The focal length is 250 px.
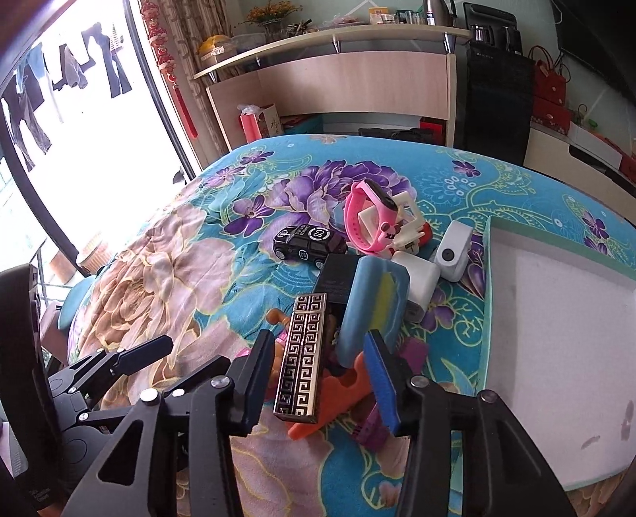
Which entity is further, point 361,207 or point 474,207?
point 474,207

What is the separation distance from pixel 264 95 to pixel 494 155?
4.859 ft

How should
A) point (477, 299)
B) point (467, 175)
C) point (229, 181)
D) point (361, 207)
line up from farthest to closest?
point (229, 181), point (467, 175), point (361, 207), point (477, 299)

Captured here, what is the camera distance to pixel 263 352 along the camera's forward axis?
0.099m

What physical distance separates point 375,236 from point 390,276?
4.5 centimetres

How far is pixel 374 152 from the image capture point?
35.5 cm

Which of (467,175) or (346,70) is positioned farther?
(346,70)

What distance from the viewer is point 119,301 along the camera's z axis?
9.48 inches

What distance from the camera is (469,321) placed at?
0.535 feet

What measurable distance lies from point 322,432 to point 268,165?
39.8cm

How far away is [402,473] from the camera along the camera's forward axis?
0.105 meters

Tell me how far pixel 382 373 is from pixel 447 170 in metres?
0.321

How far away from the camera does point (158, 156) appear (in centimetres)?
137.6

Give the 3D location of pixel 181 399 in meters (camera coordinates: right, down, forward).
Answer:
(-0.049, 0.046, 0.070)

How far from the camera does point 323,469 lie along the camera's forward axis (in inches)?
4.61

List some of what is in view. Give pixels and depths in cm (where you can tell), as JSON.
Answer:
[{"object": "gold-and-black patterned box", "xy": [302, 356], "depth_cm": 12.7}, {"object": "black box", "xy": [337, 278], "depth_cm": 18.1}, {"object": "white tray", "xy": [556, 317]}, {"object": "blue foam block", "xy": [373, 306], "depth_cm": 14.3}]

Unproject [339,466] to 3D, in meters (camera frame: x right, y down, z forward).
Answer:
(0.014, 0.120, 0.117)

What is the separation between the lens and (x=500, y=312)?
6.18 inches
